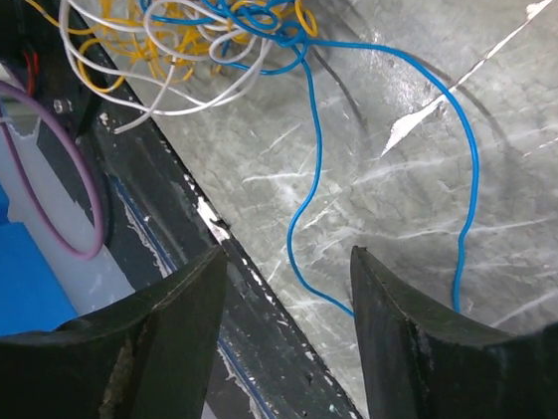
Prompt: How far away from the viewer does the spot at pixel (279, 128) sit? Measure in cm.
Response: 18.8 centimetres

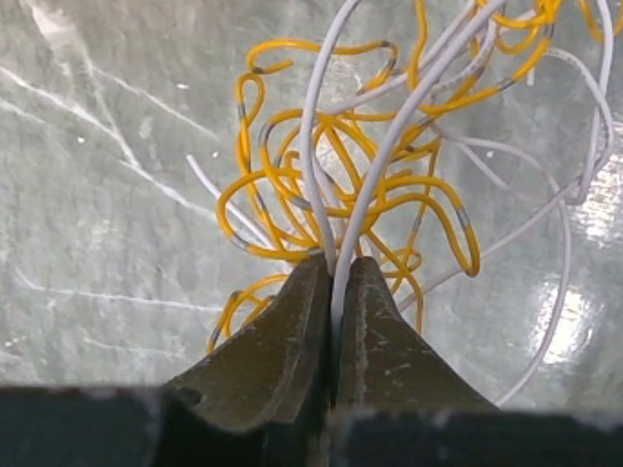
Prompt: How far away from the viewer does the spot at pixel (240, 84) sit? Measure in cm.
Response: 27.5 centimetres

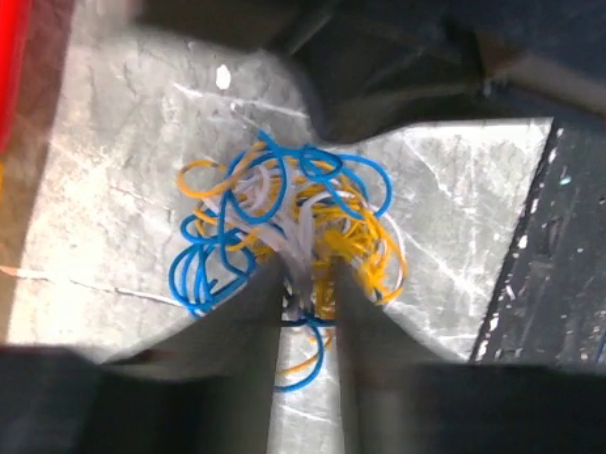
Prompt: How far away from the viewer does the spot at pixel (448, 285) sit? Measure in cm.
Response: 21.7 centimetres

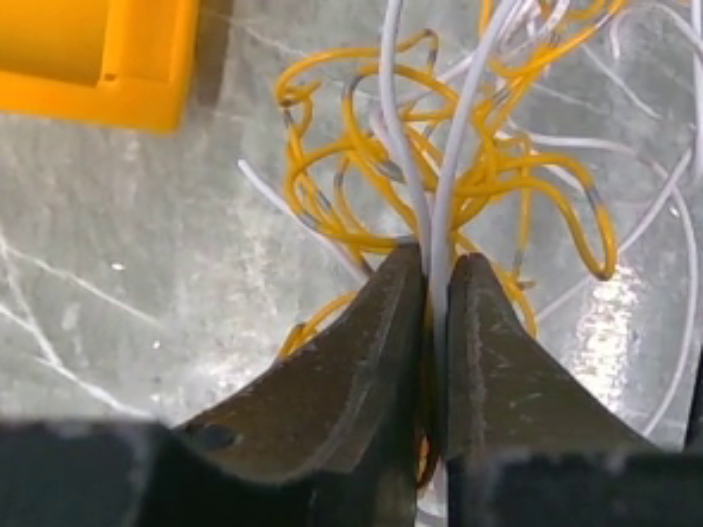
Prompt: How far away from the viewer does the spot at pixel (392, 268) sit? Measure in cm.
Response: 13.5 centimetres

